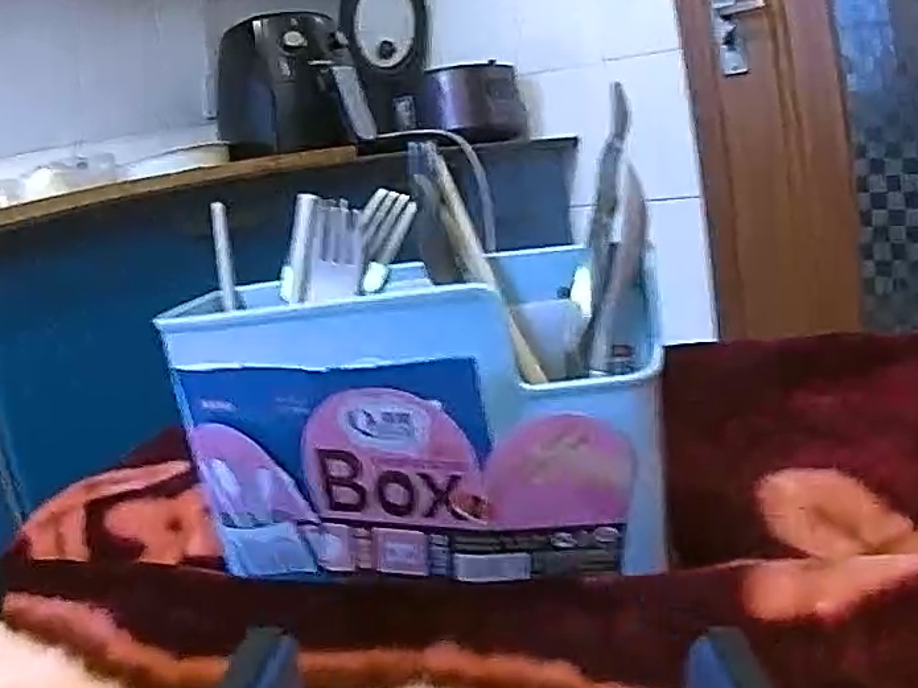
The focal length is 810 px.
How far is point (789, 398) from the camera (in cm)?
43.2
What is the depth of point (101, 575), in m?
0.34
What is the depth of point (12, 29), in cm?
107.3
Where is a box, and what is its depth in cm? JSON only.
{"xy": [373, 433], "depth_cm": 27.1}
